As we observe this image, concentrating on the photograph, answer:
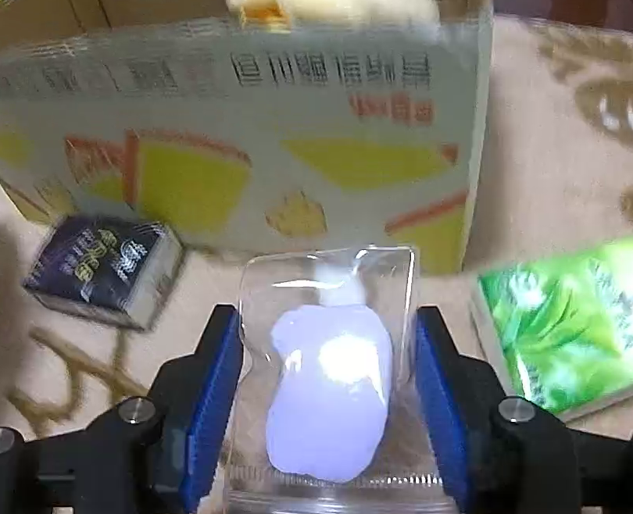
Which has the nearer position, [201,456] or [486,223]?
[201,456]

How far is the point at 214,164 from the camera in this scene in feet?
0.549

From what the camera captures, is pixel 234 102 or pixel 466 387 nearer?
pixel 466 387

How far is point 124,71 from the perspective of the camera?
138 millimetres

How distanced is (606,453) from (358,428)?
5.5 centimetres

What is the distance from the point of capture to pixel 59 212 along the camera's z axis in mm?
225

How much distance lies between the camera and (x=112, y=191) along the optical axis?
19.7cm

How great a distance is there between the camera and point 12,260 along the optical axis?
8.97 inches

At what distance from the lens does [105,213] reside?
0.704ft

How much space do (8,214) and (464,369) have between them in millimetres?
273

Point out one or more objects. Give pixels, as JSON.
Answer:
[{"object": "clear zip bag", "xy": [337, 428]}]

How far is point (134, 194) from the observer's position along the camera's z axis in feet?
0.641

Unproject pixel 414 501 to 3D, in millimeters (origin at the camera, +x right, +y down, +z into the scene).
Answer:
(23, 61, 107)

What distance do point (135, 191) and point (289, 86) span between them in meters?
0.095

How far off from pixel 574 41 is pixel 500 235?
0.676ft

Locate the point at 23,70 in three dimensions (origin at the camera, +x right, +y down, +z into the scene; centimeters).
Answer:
(-11.1, -6.6, 14.6)

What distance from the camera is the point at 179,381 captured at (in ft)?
0.290

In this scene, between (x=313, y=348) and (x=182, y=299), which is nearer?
(x=313, y=348)
